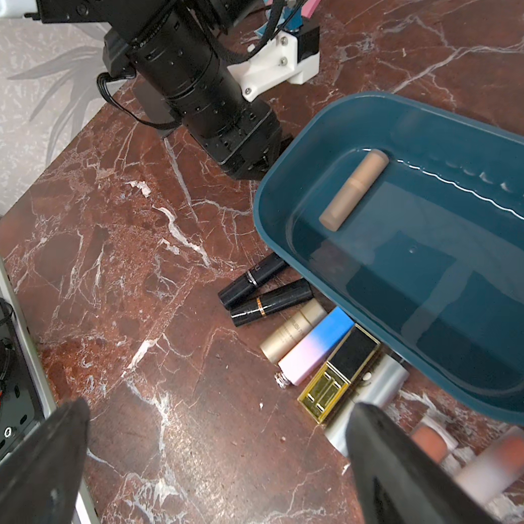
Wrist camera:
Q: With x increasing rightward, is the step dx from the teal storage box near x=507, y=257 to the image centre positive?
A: no
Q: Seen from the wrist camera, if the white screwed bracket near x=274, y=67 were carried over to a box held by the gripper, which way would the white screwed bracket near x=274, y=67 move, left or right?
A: left
